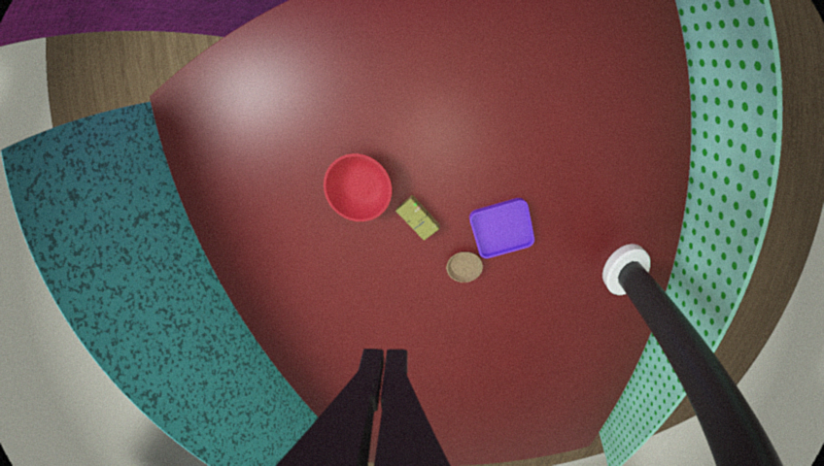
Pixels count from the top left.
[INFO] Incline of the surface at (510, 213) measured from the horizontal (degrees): 0
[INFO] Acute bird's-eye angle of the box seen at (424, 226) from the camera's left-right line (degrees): 48
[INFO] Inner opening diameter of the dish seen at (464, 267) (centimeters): 5
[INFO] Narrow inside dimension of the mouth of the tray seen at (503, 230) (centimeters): 7
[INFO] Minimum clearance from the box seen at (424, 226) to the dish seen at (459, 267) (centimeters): 5
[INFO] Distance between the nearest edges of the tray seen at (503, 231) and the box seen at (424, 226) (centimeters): 4
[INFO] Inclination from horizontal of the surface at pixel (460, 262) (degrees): 0
